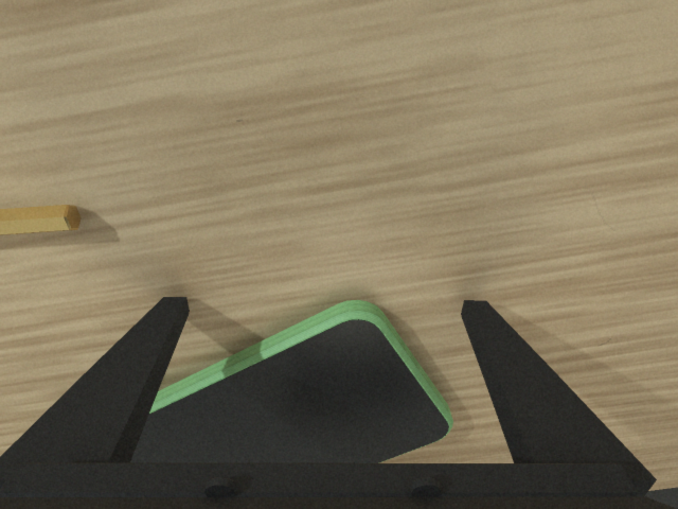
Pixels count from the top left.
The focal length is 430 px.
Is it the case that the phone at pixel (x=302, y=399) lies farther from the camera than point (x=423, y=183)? yes
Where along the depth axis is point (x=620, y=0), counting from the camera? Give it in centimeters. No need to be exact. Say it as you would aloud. nine centimetres
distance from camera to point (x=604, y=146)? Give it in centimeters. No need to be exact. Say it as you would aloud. eleven centimetres
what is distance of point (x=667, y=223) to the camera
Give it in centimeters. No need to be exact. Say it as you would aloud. twelve centimetres
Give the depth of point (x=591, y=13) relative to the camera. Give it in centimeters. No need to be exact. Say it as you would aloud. nine centimetres
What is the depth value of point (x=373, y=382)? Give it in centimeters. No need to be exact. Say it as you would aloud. fourteen centimetres
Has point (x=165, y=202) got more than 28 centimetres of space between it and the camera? no
